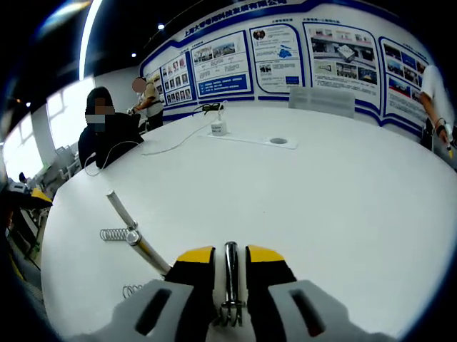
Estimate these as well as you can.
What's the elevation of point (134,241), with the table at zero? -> Around 5.7 cm
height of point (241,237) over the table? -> Around 0.0 cm
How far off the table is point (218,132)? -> Around 1.5 cm
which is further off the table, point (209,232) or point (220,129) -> Point (220,129)
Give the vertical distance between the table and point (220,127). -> Around 3.0 cm
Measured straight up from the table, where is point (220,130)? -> Around 2.0 cm
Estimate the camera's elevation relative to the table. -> Around 12.4 cm
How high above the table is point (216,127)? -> Around 3.0 cm
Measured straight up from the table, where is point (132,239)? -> Around 5.7 cm
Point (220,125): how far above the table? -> Around 3.5 cm
